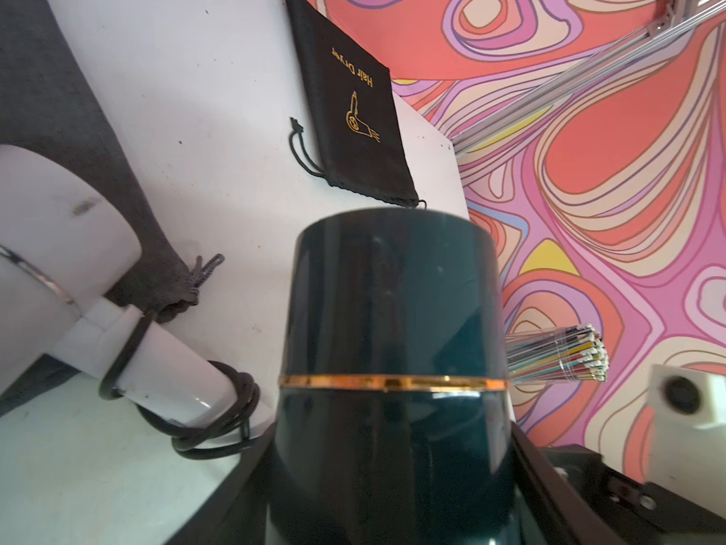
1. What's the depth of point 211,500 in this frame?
The depth is 69 mm.
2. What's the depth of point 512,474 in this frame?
The depth is 74 mm.
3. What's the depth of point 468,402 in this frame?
The depth is 64 mm.
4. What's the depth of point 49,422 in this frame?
The depth is 167 mm.
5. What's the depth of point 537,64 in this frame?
The depth is 590 mm.
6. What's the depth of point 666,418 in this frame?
The depth is 187 mm.
